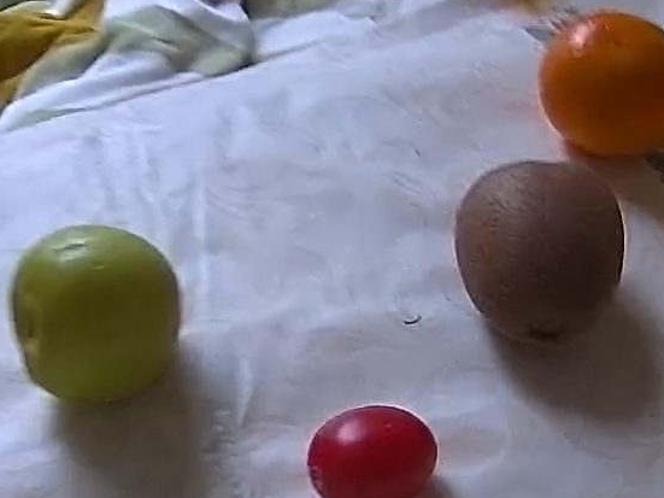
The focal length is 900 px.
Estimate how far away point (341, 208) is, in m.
0.312
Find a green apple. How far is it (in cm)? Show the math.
Location: (94, 298)
Opposite edges: (95, 226), (95, 402)
Span in the image = 402 - 226 = 176 px
Physical span ≈ 5.0 cm
Depth = focal length * physical span / span in the image = 900 * 5.0 / 176 = 25.6 cm
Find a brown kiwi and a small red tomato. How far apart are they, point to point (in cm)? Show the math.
Brown kiwi: pixel (536, 233), depth ≈ 25.3 cm
Small red tomato: pixel (369, 461), depth ≈ 22.6 cm
Difference across the image ≈ 7.9 cm
Depth difference = 25.3 - 22.6 = 2.7 cm
Total distance = sqrt(difference across the image^2 + depth difference^2) = sqrt(7.9^2 + 2.7^2) = 8.3 cm
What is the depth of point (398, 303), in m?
0.283
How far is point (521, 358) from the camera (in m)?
0.267
